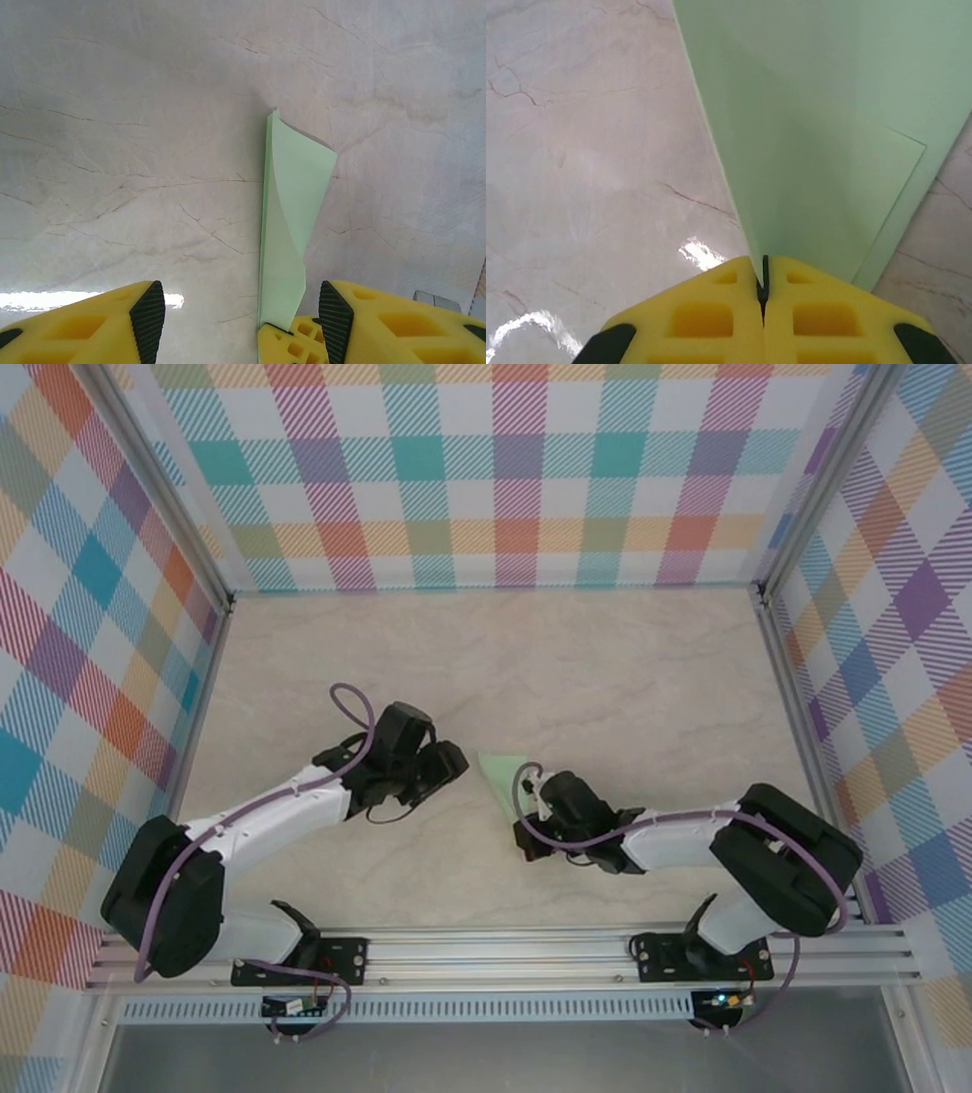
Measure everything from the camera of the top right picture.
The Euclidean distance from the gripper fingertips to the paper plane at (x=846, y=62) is 5 cm.
